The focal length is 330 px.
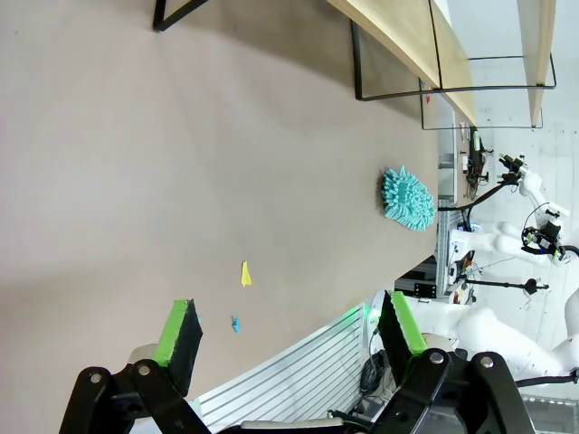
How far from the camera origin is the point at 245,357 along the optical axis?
0.395 meters

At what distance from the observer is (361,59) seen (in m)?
0.582

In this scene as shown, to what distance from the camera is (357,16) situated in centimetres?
26.5

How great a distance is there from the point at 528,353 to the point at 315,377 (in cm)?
62.8

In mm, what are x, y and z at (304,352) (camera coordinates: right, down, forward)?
(36, 309, 735)

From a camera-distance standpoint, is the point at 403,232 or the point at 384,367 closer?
the point at 403,232

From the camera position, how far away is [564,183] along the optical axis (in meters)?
2.459

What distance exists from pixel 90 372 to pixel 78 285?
0.190 meters

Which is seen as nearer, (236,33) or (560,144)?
(236,33)

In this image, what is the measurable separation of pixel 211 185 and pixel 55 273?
182mm

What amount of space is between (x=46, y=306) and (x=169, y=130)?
0.199m

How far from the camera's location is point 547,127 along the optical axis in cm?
246.9

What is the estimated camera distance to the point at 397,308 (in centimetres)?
12.0

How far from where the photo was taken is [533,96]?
1.490ft

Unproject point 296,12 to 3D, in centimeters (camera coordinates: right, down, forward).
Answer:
(1.1, -31.5, 42.4)

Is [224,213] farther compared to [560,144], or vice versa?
[560,144]

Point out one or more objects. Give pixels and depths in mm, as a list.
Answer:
- duster (407, 200): 680 mm

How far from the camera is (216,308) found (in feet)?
1.168
